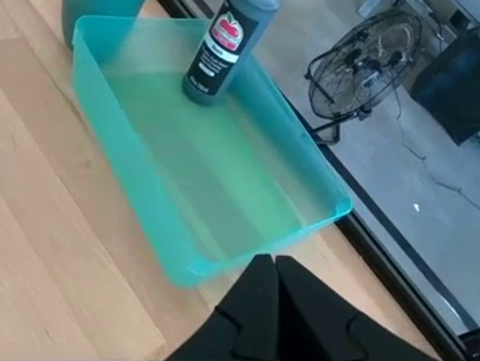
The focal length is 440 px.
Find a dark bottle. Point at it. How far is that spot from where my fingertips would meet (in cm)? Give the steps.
Where the fingertips would meet: pixel (278, 274), depth ~ 10.9 cm
Dark bottle: pixel (252, 3), depth ~ 40.0 cm
Forward = object depth - fingertip depth = 40.0 - 10.9 = 29.1 cm
Right of the fingertips ~ 0.4 cm
Down from the fingertips ~ -19.9 cm
Distance = sqrt(forward**2 + right**2 + down**2) = sqrt(29.1**2 + 0.4**2 + (-19.9)**2) = 35.3 cm
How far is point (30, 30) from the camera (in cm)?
43.4
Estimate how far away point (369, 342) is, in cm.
6.4
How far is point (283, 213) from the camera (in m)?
0.462
